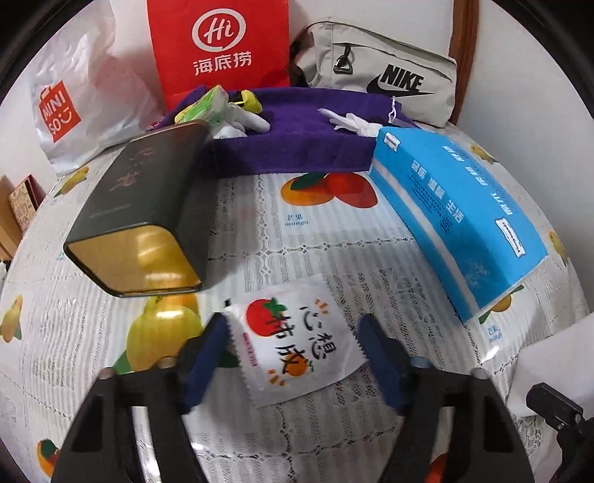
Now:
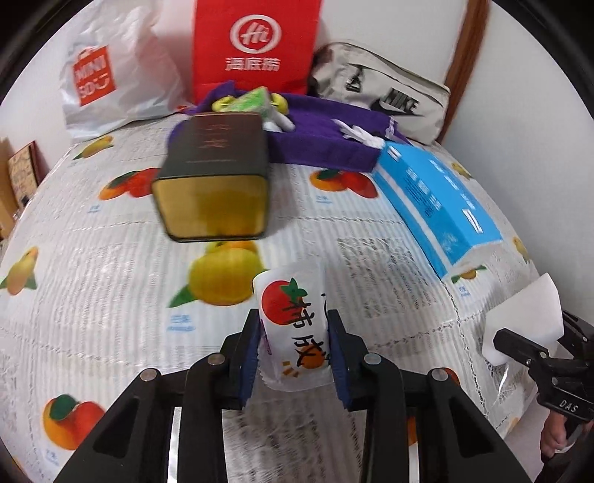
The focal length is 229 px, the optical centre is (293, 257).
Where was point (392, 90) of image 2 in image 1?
[390, 67]
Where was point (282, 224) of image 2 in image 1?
[234, 265]
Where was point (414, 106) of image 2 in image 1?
[419, 83]
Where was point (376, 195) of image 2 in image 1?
[374, 202]
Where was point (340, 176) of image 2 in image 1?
[325, 181]
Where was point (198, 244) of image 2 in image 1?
[138, 299]
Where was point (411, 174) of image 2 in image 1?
[417, 169]
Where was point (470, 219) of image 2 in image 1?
[508, 234]
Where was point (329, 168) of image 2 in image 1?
[310, 173]
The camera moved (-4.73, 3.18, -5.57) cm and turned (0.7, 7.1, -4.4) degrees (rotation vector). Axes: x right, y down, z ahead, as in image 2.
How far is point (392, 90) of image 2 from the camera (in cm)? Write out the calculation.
Match in image 1: (390, 67)
Lens distortion: too large to triangulate
Estimated depth ≈ 34.5 cm
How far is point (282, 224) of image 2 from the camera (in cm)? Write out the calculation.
Match in image 1: (234, 265)
Lens distortion: small
Without the rotation = (234, 265) rotated by (-0.7, -7.1, 4.4) degrees = (202, 262)
Disparity in x = 202 − 282 = -80 px
Pixels from centre = 202 − 293 = -91 px
Depth = (focal length × move right − pixels from centre × move ahead) / disparity = (229 × (-4.73) − (-91) × (-5.57)) / (-80) = (-1083.17 − 506.87) / (-80) = -1590.04 / (-80) = 19.9 cm
